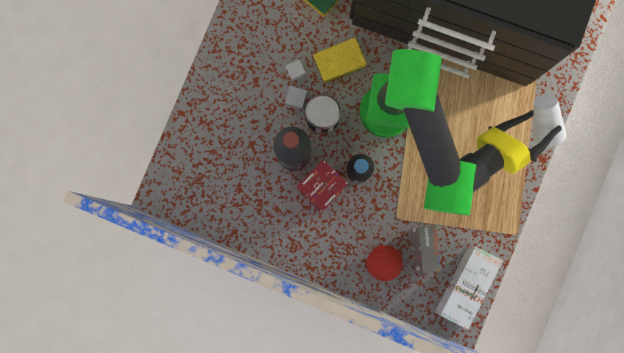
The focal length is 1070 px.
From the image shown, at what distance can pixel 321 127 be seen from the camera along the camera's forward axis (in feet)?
7.364

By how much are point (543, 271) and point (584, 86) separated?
1.867 feet

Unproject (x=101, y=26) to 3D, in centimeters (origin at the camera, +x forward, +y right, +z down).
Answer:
(322.8, -63.5, -45.1)

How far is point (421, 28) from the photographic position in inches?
82.22

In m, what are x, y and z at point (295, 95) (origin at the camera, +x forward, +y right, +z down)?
(2.319, -0.036, -0.176)

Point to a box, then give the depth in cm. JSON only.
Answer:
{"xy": [425, 249], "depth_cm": 215.4}

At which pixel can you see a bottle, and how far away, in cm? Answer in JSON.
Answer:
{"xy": [360, 168], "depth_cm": 223.1}

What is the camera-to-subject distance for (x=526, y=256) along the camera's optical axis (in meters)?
3.180

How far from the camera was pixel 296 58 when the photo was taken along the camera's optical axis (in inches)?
93.08

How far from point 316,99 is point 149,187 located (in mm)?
421

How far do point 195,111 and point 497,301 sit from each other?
125.4 cm

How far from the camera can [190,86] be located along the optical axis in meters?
2.361

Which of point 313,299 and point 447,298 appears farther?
point 447,298

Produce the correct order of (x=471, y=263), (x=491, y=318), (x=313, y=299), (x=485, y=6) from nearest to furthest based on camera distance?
(x=313, y=299) < (x=485, y=6) < (x=471, y=263) < (x=491, y=318)

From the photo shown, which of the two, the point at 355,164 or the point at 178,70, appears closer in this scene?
the point at 355,164

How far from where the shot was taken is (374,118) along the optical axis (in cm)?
214.8

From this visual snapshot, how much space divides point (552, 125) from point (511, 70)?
0.213 metres

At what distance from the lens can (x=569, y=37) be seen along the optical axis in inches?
75.77

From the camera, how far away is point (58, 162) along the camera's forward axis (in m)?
3.202
